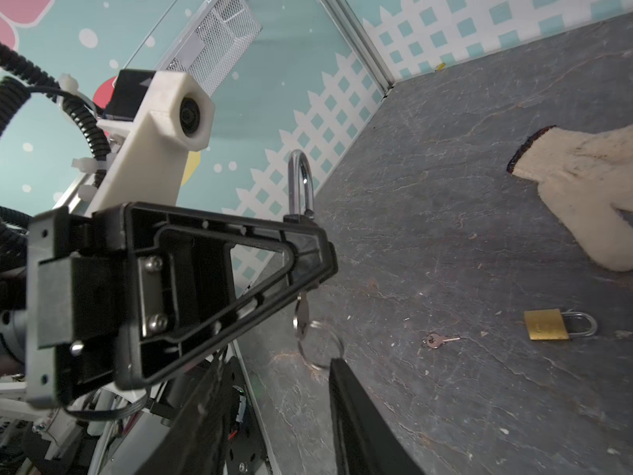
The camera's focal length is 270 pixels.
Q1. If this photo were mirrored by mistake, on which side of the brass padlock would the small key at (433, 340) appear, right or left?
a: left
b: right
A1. b

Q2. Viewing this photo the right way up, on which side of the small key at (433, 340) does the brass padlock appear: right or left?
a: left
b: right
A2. b

